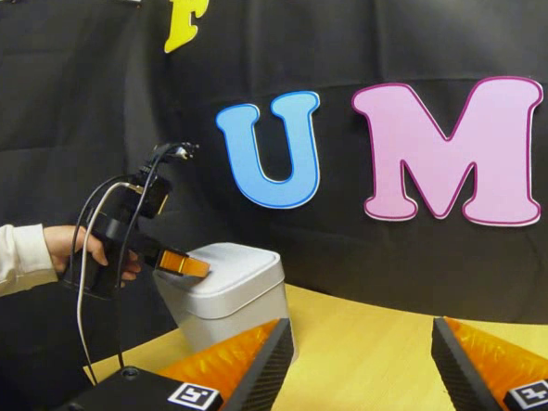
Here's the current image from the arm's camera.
Which has the larger distance to the camera, pixel 485,399 or pixel 335,275? -> Pixel 335,275
How far off is pixel 273,108 from whoever took this picture? -> 69.8 cm
Depth estimate for pixel 199,74, please. -> 85.0 cm
Find which of pixel 214,13 and pixel 331,68 lies farther from the camera. -> Pixel 214,13
What's the camera depth reading for pixel 393,237? -> 59.9 cm
